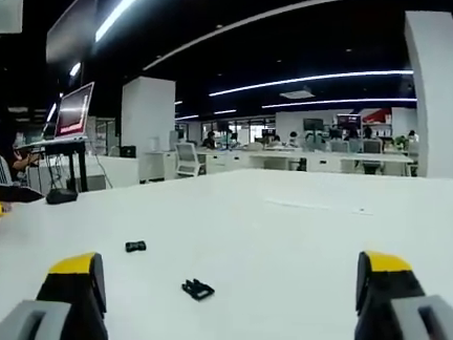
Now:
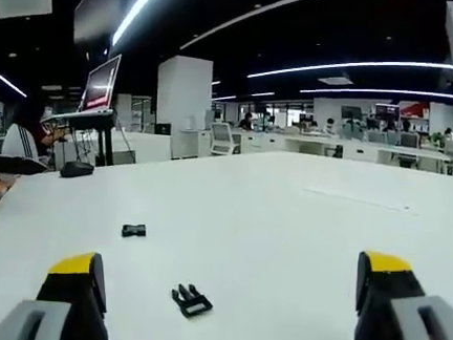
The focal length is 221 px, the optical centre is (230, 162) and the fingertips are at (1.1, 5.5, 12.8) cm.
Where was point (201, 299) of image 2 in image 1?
[205, 287]
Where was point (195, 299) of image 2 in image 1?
[201, 288]
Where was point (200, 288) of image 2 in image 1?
[201, 281]
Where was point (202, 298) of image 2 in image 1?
[206, 287]
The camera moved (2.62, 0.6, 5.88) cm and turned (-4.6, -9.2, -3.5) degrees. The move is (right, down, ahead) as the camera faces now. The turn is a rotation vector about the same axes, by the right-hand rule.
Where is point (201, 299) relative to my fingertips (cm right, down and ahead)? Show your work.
Match in image 1: (205, 287)
Lens distortion: large, but it mostly cancels out here
Corrected for the turn = (205, 287) rotated by (4.6, 9.2, 3.5) degrees = (234, 263)
Parallax in y = 263 - 299 = -36 px
Pixels from centre = 263 - 162 = 101 px
Depth = (focal length × move down - pixels from centre × move ahead) / parallax = (221 × 0.6 - 101 × 5.88) / (-36) = (132.6 - 593.88) / (-36) = -461.28 / (-36) = 12.8 cm
Right of the camera ≈ -2.0 cm
Down from the camera ≈ 9.3 cm
From the fingertips = (right, down, depth) - fingertips = (-2.0, 9.3, 12.8) - (1.1, 5.5, 12.8) = (-3.1, 3.8, 0.0) cm
Between the fingers? no
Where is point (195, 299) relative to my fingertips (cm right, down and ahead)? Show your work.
Match in image 1: (201, 288)
Lens distortion: large, but it mostly cancels out here
Corrected for the turn = (201, 288) rotated by (4.6, 9.2, 3.5) degrees = (230, 263)
Parallax in y = 263 - 299 = -36 px
Pixels from centre = 263 - 162 = 101 px
Depth = (focal length × move down - pixels from centre × move ahead) / parallax = (221 × 0.6 - 101 × 5.88) / (-36) = (132.6 - 593.88) / (-36) = -461.28 / (-36) = 12.8 cm
Right of the camera ≈ -2.4 cm
Down from the camera ≈ 9.4 cm
From the fingertips = (right, down, depth) - fingertips = (-2.4, 9.4, 12.8) - (1.1, 5.5, 12.8) = (-3.5, 3.9, 0.0) cm
Between the fingers? no
